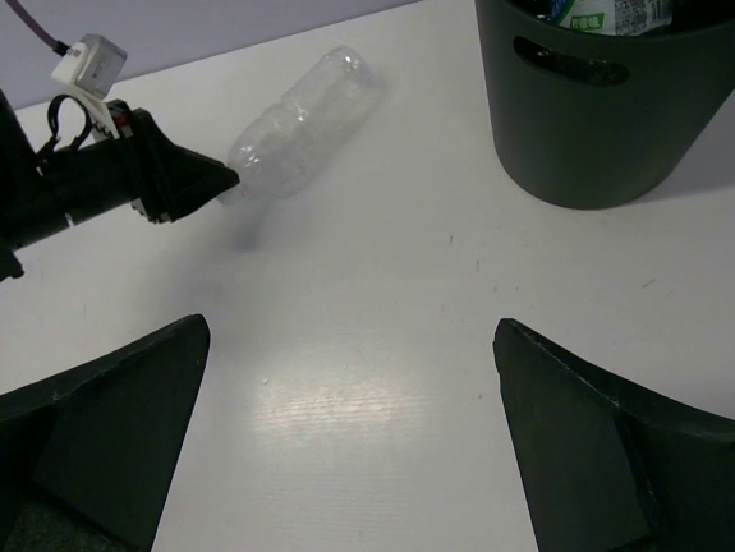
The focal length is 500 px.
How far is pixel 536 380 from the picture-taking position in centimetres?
11.2

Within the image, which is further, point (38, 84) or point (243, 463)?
point (38, 84)

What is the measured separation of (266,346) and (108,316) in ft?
0.69

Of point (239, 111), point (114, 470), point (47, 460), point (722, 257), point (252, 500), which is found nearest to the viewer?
point (47, 460)

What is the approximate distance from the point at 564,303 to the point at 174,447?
0.39m

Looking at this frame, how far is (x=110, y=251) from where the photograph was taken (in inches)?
23.74

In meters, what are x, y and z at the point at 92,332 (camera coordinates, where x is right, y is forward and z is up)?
(-0.319, 0.581, -0.066)

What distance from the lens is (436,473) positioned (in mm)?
443

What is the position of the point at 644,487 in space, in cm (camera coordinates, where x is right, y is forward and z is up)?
(3.8, 6.9, -2.9)

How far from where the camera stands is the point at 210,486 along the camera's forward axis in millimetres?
497

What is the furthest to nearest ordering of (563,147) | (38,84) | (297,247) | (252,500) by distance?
1. (38,84)
2. (297,247)
3. (252,500)
4. (563,147)

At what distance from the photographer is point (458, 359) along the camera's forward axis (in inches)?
18.18

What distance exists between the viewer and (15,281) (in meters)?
0.63

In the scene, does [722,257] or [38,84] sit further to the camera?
[38,84]

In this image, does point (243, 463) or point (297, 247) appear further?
point (297, 247)

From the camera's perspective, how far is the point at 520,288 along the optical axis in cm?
46.2

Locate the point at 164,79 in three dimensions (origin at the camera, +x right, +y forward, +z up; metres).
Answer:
(-0.267, 0.649, 0.258)

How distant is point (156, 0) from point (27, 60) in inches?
8.27

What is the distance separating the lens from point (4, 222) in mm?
355

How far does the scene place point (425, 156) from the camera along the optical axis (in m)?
0.52

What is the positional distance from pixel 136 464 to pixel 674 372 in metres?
0.43

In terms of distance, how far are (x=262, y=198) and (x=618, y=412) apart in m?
0.52

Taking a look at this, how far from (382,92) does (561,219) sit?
239mm
